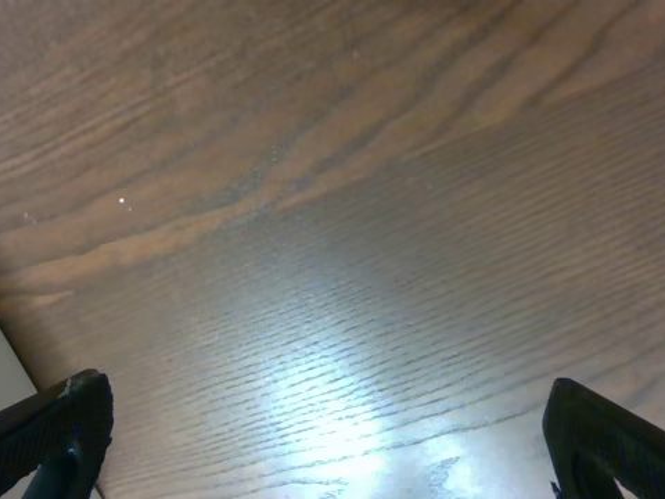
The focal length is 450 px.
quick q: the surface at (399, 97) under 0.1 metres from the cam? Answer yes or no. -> No
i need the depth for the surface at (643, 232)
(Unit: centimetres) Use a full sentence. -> Measured from the camera, the surface at (643, 232) is 23.9 centimetres away.
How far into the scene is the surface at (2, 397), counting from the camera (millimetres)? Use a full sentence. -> The estimated depth of the surface at (2, 397) from the camera is 270 millimetres.
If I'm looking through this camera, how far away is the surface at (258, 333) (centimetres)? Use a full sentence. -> The camera is separated from the surface at (258, 333) by 27.2 centimetres.
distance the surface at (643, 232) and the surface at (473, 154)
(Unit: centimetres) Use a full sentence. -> The estimated distance from the surface at (473, 154) to the surface at (643, 232) is 9.9 centimetres.
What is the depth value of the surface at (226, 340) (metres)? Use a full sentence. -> The distance between the lens and the surface at (226, 340) is 0.275 metres.
